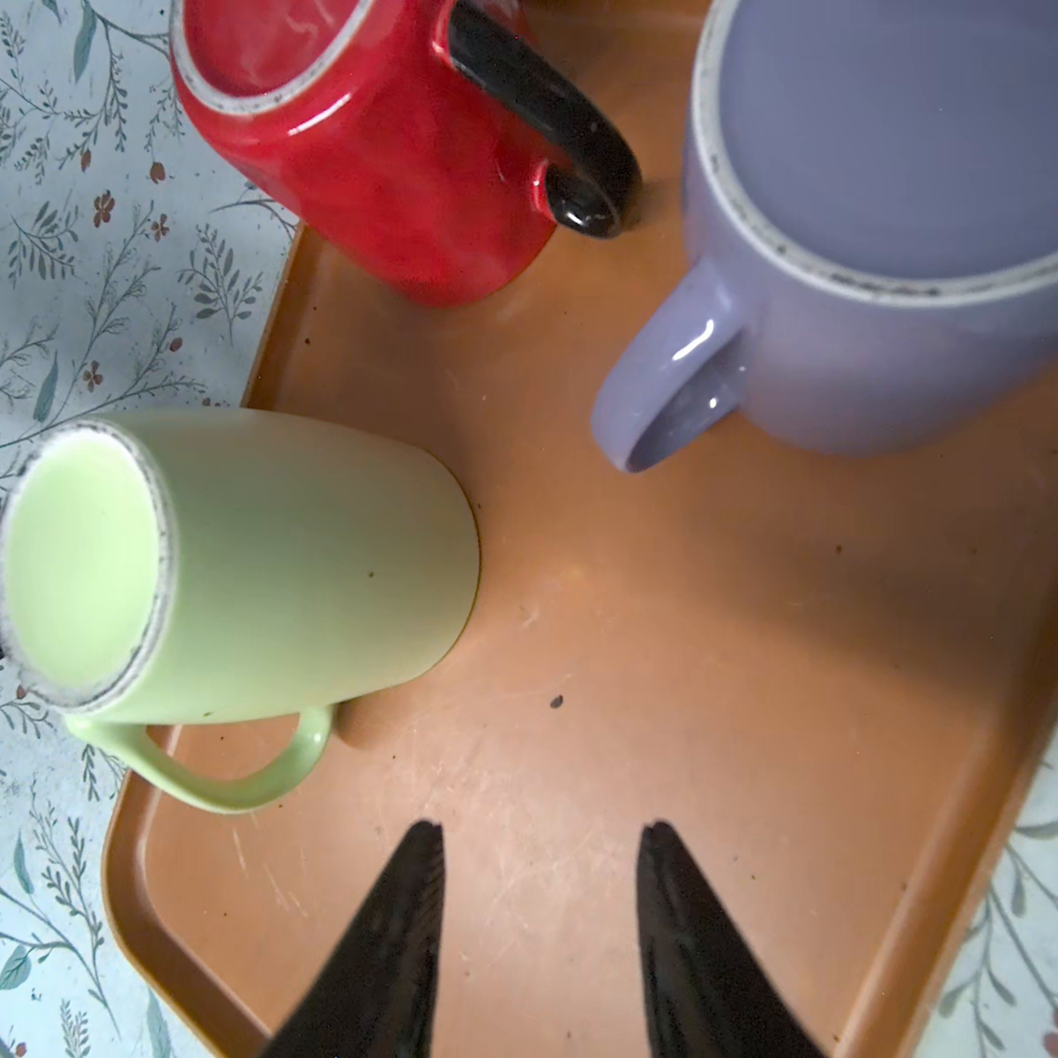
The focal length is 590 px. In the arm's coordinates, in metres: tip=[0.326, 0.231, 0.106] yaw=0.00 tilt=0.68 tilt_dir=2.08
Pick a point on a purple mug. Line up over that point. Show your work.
Purple mug: pixel (988, 182)
Where the gripper would land: (647, 729)
Gap right in the picture ≈ 0.069 m
Gap up in the picture ≈ 0.091 m
Picture right, in the arm's axes = (cos(yaw), sin(yaw)) = (cos(0.00), sin(0.00)) = (1.000, 0.000)
Picture up, in the arm's axes = (-sin(yaw), cos(yaw)) = (0.000, 1.000)
Move = gap right × picture right + gap up × picture up = 0.069 × (1.000, 0.000) + 0.091 × (0.000, 1.000) = (0.069, 0.091) m
Target = tip + move = (0.326, 0.231) + (0.069, 0.091) = (0.395, 0.322) m
Length of the move = √(0.069² + 0.091²) = 0.114 m
Lined up already (within 0.02 m)? 0.114 ≥ 0.02, so no
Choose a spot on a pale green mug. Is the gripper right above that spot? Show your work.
Pale green mug: pixel (292, 566)
Where the gripper would land: (647, 729)
Gap right in the picture ≈ -0.066 m
Gap up in the picture ≈ 0.044 m
Picture right, in the arm's axes = (cos(yaw), sin(yaw)) = (cos(0.00), sin(0.00)) = (1.000, 0.000)
Picture up, in the arm's axes = (-sin(yaw), cos(yaw)) = (0.000, 1.000)
Move = gap right × picture right + gap up × picture up = -0.066 × (1.000, 0.000) + 0.044 × (0.000, 1.000) = (-0.066, 0.044) m
Target = tip + move = (0.326, 0.231) + (-0.066, 0.044) = (0.260, 0.275) m
Length of the move = √((-0.066)² + 0.044²) = 0.079 m
Lined up (within 0.02 m)? 0.079 ≥ 0.02, so no
